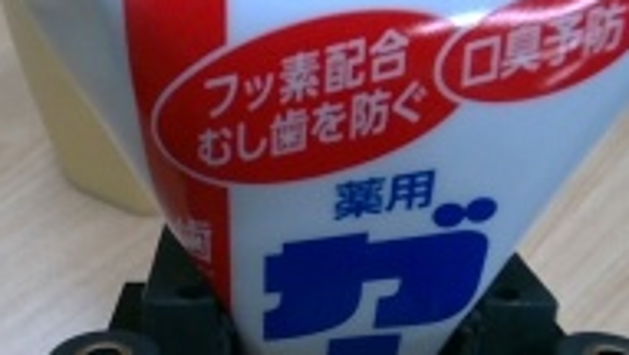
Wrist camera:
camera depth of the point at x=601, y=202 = 0.31 m
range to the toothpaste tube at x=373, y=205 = 0.06 m
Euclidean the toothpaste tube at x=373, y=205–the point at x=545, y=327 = 0.03 m
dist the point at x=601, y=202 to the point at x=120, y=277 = 0.20 m
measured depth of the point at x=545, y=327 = 0.08 m
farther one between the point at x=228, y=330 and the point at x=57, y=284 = the point at x=57, y=284
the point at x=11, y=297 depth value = 0.24 m
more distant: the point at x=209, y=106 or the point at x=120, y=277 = the point at x=120, y=277
